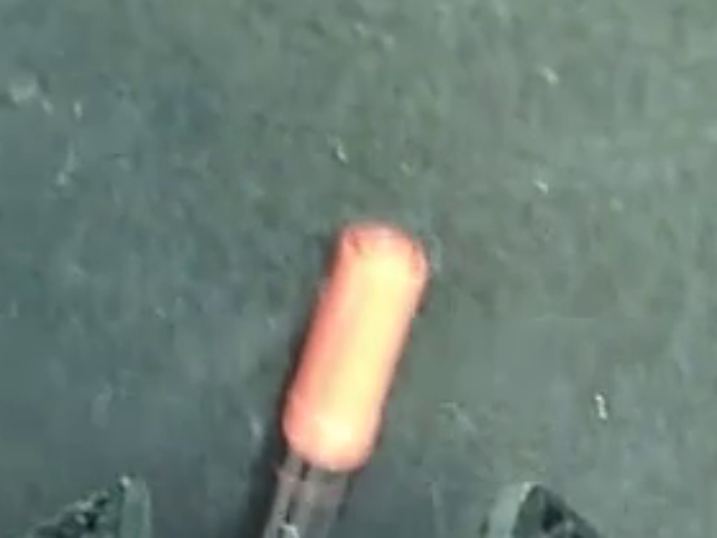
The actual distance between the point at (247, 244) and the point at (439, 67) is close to 28 mm.
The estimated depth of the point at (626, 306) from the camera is 137 mm.
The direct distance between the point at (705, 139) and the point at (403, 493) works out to 56 mm.
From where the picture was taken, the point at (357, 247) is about 131 mm away.
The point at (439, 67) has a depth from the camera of 122 mm.
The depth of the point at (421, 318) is 137 mm.
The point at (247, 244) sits 131 mm from the camera.
